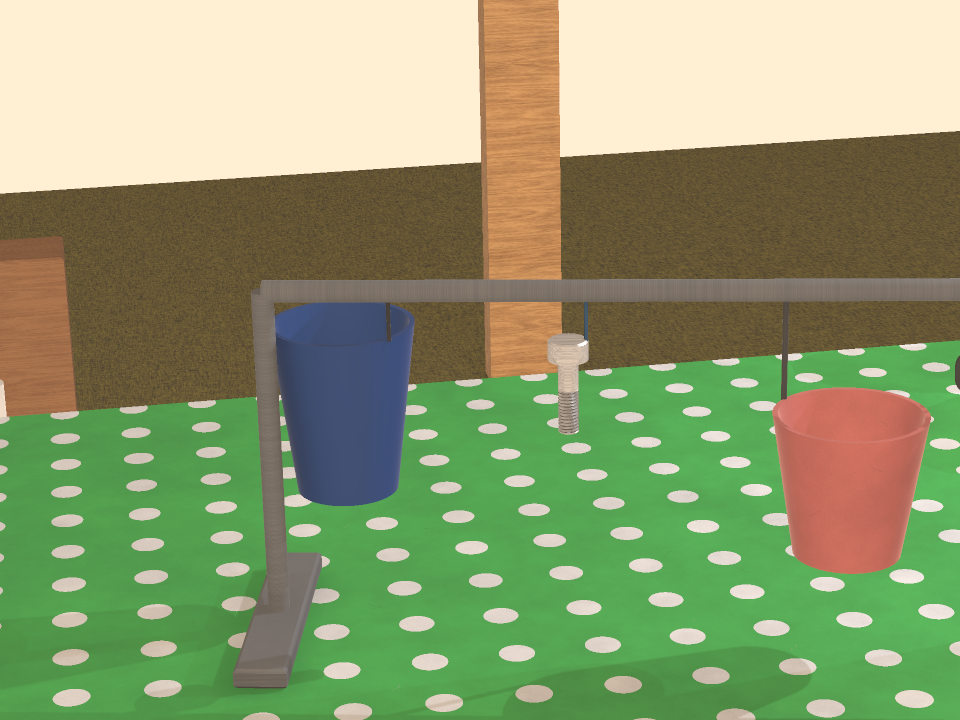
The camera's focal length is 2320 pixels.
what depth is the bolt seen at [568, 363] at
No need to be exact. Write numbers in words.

One hundred twenty-eight centimetres

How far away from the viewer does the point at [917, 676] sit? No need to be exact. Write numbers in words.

One hundred twenty-eight centimetres

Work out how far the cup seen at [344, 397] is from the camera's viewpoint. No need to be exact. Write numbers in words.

One hundred thirty centimetres

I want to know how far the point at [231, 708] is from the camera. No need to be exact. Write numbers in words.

One hundred twenty-six centimetres

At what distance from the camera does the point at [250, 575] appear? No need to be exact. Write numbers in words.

One hundred forty-three centimetres

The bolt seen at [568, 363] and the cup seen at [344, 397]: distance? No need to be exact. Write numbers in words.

Thirteen centimetres

